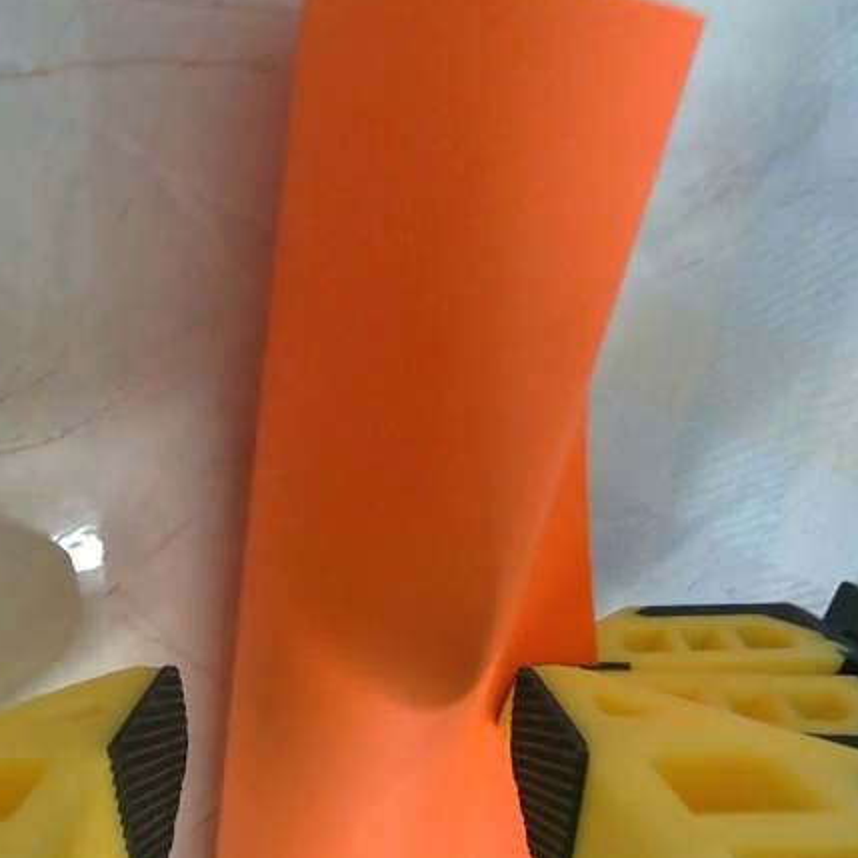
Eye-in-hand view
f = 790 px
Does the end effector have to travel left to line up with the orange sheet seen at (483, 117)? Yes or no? No
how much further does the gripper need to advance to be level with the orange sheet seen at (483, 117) 9 mm
